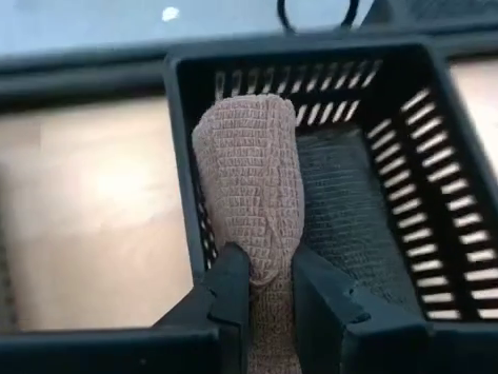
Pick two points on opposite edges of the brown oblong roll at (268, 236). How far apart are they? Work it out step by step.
Physical span ≈ 2.5 cm
Endpoints: (216, 242), (301, 233)
Apparent span = sqrt((301 - 216)^2 + (242 - 233)^2) = 85 px
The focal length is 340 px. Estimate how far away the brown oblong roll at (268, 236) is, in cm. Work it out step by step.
Depth = focal length * physical span / apparent span = 340 * 2.5 / 85 = 10.0 cm
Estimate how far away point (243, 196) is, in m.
0.098
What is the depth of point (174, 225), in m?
0.156
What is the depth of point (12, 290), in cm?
13.4
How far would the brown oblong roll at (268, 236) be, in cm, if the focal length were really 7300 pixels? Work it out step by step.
Depth = focal length * physical span / apparent span = 7300 * 2.5 / 85 = 214.7 cm
